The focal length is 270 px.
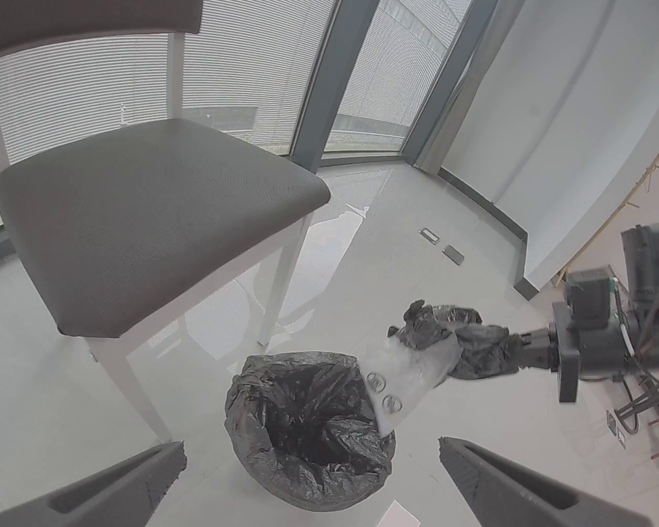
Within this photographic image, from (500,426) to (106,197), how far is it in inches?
44.24

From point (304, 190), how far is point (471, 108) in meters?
2.726

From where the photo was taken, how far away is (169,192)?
0.261 m

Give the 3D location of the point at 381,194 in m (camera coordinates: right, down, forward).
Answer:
(0.327, -0.435, 1.705)

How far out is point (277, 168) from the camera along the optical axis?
1.271ft

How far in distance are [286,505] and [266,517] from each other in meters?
0.048

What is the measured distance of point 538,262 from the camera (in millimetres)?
1439

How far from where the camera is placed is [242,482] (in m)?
0.405

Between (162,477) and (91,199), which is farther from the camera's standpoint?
(91,199)

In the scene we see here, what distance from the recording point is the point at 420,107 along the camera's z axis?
2.263m

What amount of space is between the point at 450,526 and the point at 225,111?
157.7 cm

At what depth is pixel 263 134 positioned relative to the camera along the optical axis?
127.3cm

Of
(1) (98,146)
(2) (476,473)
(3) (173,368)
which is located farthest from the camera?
(3) (173,368)

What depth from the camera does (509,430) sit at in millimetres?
729

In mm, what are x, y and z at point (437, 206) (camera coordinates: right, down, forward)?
(792, -428, 1963)

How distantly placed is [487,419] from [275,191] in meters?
0.919

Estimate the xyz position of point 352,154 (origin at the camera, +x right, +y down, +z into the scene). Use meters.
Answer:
(0.166, -0.767, 1.888)

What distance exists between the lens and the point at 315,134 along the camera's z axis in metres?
1.352

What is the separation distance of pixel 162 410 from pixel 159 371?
92 millimetres

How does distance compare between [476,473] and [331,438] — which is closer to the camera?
[476,473]

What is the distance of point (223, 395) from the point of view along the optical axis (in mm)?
525

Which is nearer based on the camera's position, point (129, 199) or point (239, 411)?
point (129, 199)

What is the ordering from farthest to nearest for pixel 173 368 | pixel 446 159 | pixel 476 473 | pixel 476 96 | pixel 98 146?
pixel 446 159, pixel 476 96, pixel 173 368, pixel 98 146, pixel 476 473
